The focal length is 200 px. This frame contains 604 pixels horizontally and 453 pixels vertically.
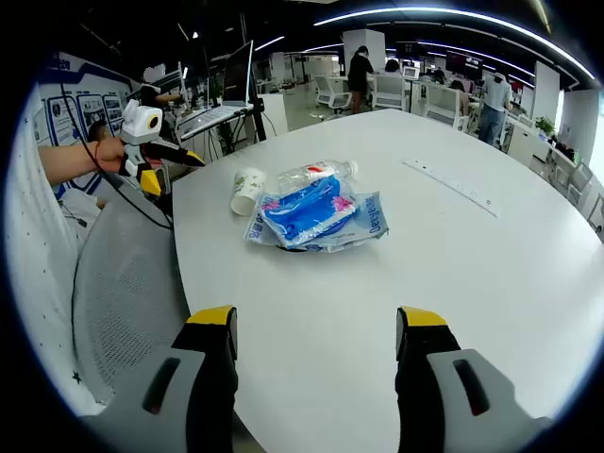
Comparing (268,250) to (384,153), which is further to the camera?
(384,153)

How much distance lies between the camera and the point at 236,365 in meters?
0.180

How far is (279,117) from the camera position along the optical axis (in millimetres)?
1978

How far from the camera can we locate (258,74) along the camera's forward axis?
4.312 m

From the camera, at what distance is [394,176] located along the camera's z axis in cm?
43.7

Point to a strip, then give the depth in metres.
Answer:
[451,186], 0.393 metres

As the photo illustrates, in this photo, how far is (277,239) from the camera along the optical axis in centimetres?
29.0

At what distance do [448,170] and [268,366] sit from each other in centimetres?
59.1

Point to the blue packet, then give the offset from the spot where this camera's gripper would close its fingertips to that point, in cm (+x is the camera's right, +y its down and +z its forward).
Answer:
[310, 210], offset (-1.3, -6.8, 17.4)

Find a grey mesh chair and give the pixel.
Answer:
[124,282]

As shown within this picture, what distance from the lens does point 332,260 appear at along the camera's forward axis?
0.289 m

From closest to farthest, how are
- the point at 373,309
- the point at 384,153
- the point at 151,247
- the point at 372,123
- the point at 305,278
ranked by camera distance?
the point at 373,309 < the point at 305,278 < the point at 151,247 < the point at 384,153 < the point at 372,123

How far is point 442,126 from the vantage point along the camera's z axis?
0.752m

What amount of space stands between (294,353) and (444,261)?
0.250m

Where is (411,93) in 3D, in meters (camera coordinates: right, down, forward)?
(1.764, -2.225, 2.694)

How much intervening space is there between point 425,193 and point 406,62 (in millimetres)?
3888

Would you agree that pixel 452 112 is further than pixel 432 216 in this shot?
Yes

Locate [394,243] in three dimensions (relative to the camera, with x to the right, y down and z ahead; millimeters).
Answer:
(130, 37, 298)

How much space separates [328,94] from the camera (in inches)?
110.48

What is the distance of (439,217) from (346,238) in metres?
0.206
